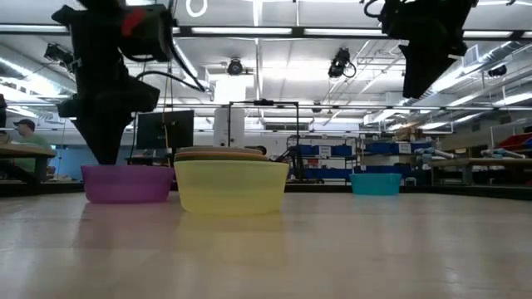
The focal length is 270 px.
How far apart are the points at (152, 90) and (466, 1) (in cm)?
45.9
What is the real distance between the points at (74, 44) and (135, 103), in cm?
12.7
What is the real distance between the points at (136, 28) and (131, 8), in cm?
4.8
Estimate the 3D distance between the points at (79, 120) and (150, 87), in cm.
10.8
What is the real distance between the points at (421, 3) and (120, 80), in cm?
44.3
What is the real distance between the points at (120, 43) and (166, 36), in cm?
6.3
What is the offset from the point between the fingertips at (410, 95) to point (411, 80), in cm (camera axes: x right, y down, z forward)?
-1.3, -1.8, -2.9
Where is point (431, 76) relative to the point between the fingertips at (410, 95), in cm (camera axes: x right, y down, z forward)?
2.8, -2.8, -0.8
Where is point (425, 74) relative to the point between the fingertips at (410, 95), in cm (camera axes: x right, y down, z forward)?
-0.3, -2.2, -4.6
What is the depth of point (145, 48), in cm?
37.1
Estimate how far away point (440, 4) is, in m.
0.364
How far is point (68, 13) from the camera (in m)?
0.365
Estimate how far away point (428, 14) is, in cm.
37.8
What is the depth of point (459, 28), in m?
0.368
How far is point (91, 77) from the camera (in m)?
0.363
